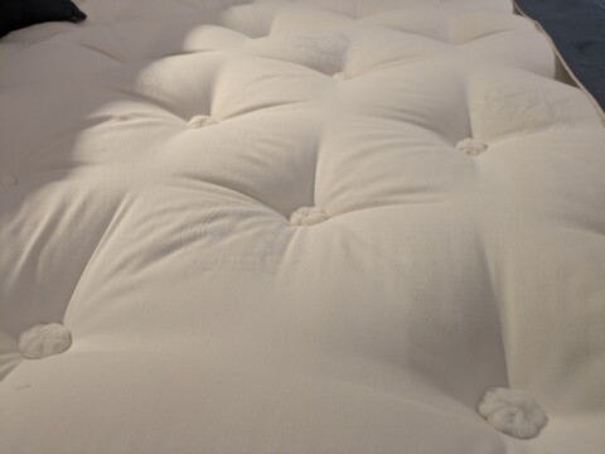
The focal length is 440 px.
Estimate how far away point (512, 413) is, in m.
0.241
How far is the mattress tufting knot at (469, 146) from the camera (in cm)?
46.1
